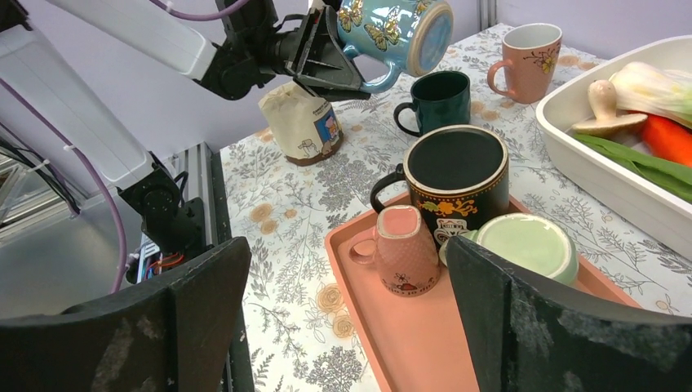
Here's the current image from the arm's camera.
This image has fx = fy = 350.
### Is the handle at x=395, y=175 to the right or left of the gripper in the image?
Right.

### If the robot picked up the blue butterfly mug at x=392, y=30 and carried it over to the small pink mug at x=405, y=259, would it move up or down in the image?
Down.

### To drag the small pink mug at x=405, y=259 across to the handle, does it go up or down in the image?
Up.

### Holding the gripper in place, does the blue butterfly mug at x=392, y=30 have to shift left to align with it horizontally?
Yes.

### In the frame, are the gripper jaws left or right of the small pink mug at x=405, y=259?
Left.

